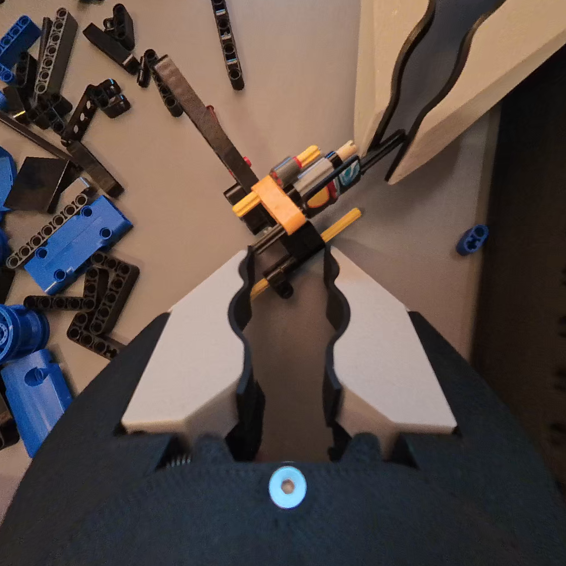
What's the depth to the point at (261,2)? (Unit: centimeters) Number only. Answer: 17.5
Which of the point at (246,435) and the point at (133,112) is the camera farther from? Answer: point at (133,112)
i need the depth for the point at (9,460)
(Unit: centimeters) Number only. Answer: 15.8
